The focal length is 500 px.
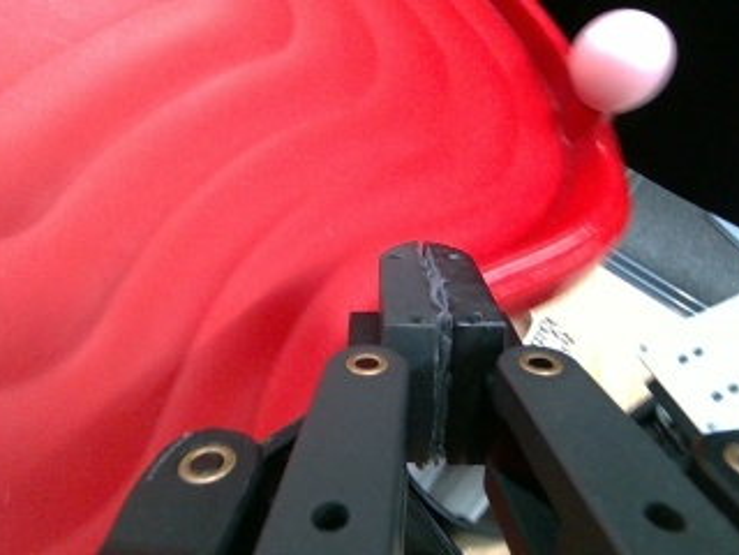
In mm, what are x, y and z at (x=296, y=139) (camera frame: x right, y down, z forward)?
(-19, -36, 131)

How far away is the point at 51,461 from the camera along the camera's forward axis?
0.094m

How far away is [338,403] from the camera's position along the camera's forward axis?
6.5cm

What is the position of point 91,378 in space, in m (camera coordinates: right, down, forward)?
(-0.055, 0.020, 0.099)

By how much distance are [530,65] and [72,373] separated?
0.173 meters

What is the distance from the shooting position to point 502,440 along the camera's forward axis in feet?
0.256

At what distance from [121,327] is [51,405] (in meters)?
0.019

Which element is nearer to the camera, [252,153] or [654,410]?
[252,153]

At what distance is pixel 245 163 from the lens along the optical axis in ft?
0.403

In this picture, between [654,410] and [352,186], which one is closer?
[352,186]

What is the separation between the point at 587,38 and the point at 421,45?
0.176 ft

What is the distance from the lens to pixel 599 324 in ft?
1.697

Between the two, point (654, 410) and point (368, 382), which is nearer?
point (368, 382)

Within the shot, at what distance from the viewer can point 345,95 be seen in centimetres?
14.1

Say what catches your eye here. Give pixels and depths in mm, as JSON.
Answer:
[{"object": "pink ball", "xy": [622, 54], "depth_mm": 152}]

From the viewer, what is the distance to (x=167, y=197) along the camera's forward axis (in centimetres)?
11.2

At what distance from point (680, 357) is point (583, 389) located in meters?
0.186

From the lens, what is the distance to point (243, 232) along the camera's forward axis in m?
0.118
